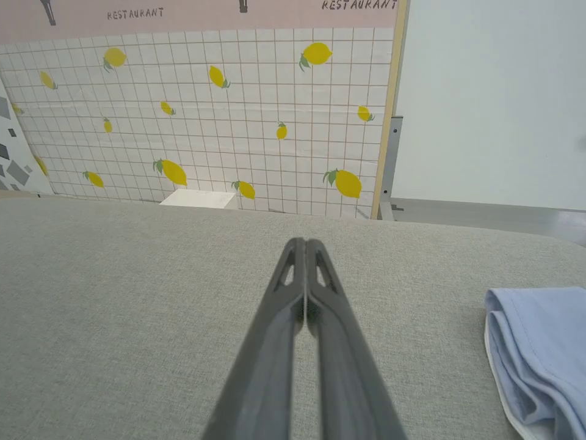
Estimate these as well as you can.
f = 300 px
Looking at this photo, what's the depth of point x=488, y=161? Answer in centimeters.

97.9 cm

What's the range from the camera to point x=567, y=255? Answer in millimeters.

381 mm

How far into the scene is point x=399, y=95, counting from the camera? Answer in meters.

0.932 m

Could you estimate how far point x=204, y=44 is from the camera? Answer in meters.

0.805 m

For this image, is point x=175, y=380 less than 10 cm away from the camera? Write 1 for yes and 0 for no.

0

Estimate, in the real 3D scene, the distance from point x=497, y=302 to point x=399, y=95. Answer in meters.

0.829 m

